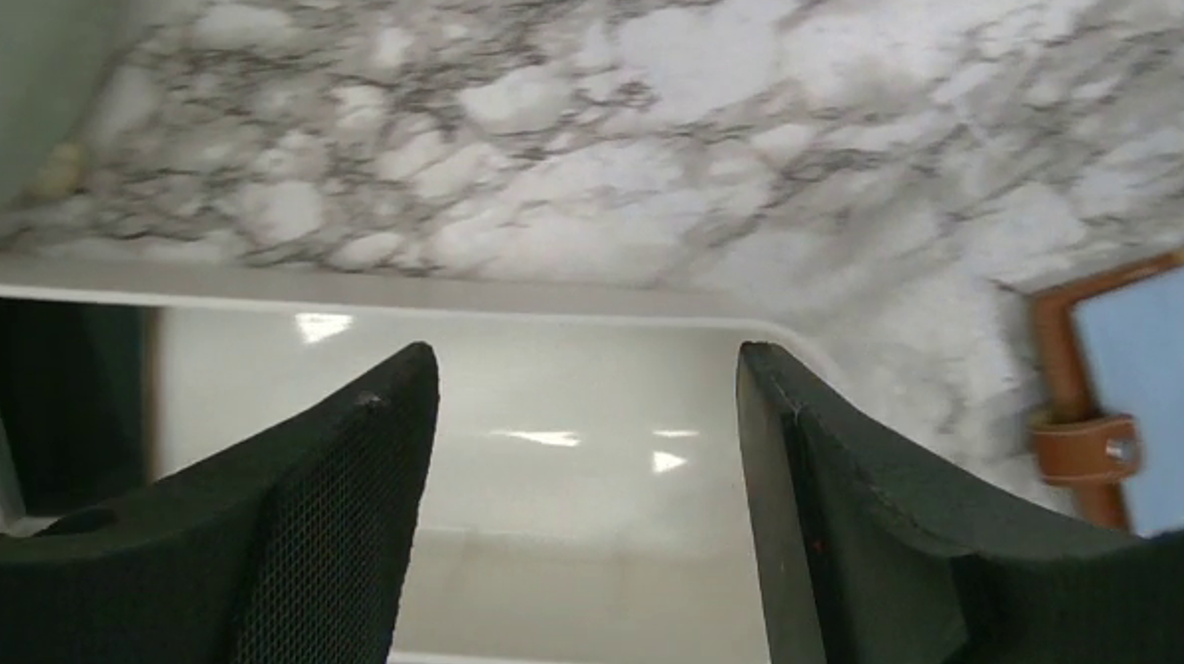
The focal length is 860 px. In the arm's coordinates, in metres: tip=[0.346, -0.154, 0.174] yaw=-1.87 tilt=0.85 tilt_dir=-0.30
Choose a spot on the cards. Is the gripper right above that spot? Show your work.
Cards: pixel (60, 399)
Spot straight below the gripper: (598, 298)
Offset right in the image ≈ -0.194 m
Offset up in the image ≈ -0.038 m
Image right, in the arm's axes = (cos(yaw), sin(yaw)) = (cos(-1.87), sin(-1.87)) = (-0.295, -0.956)
Image up, in the arm's axes = (-sin(yaw), cos(yaw)) = (0.956, -0.295)
Move = offset right * image right + offset up * image up = -0.194 * (-0.295, -0.956) + (-0.038) * (0.956, -0.295) = (0.021, 0.197) m
Target = tip + move = (0.346, -0.154) + (0.021, 0.197) = (0.367, 0.043) m
Distance to move = sqrt(0.021^2 + 0.197^2) = 0.198 m
Lined up (within 0.02 m)? 0.198 >= 0.02, so no
